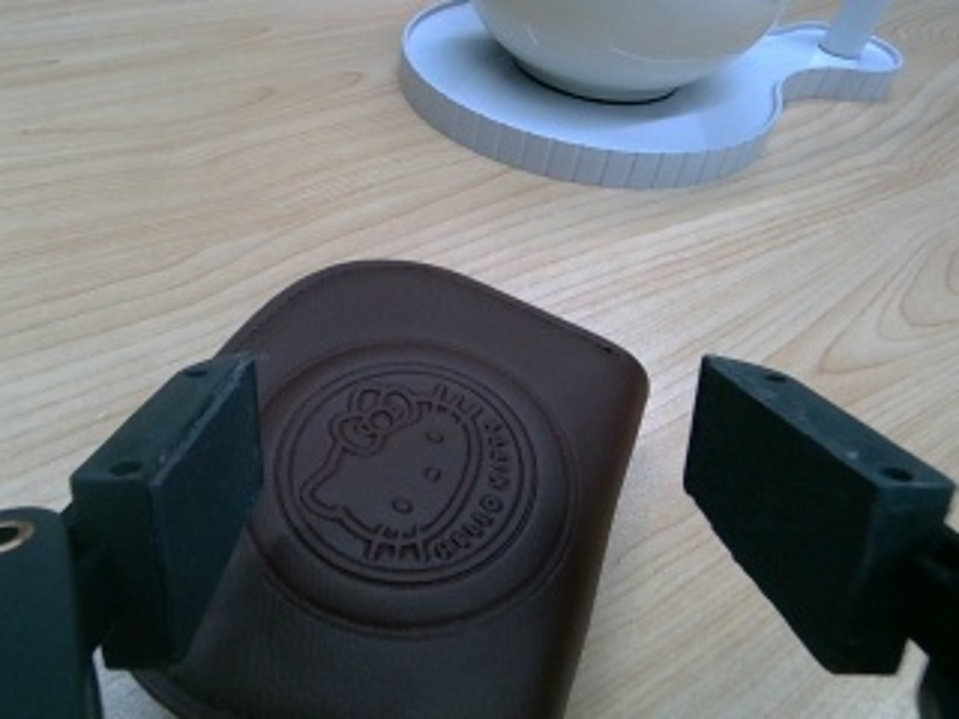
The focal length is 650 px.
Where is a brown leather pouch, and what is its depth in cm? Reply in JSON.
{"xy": [451, 408], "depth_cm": 13.0}
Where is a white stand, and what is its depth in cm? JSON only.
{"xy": [681, 142], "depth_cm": 24.9}
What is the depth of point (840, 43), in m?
0.322
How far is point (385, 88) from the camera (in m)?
0.289
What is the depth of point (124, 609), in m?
0.070
